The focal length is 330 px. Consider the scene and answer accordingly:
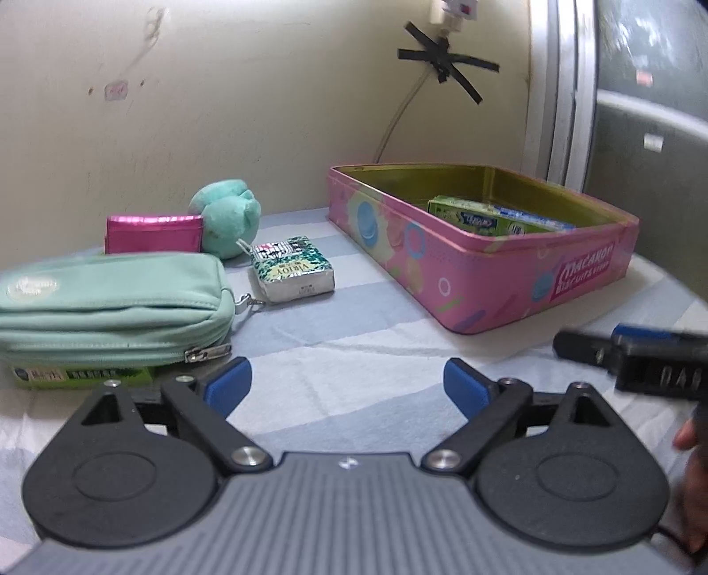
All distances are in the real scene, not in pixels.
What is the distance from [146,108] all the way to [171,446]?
0.437 m

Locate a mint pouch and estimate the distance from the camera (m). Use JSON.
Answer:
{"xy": [111, 305], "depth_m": 0.164}

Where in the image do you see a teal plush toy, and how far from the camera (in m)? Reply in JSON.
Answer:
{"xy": [226, 217], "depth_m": 0.298}

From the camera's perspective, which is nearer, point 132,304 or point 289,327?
point 132,304

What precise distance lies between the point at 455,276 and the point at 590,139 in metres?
0.531

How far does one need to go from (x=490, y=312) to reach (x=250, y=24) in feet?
1.451

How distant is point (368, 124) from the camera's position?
0.461 meters

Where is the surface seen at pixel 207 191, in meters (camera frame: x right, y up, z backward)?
(-0.148, 0.100, -0.325)

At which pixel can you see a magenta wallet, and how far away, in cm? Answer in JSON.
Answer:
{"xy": [153, 232], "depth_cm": 26.3}

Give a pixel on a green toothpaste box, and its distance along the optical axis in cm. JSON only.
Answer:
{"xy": [487, 219], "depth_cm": 37.5}

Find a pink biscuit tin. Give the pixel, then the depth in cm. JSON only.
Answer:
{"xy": [487, 283], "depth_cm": 19.8}

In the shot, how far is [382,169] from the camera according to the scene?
1.491 ft

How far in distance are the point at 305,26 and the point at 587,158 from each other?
541 millimetres

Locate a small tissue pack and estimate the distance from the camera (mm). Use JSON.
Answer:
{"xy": [290, 270], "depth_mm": 252}

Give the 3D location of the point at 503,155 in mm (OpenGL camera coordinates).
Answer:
(326, 265, -587)

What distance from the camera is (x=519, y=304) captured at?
220 millimetres

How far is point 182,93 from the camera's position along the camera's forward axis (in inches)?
13.37

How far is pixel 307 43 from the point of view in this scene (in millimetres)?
367

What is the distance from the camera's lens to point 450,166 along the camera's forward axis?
49.1cm

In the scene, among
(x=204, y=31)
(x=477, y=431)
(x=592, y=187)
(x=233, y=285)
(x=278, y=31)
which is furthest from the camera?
(x=592, y=187)

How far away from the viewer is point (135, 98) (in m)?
0.314

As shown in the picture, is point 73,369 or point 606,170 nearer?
point 73,369

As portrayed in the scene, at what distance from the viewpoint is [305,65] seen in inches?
15.07
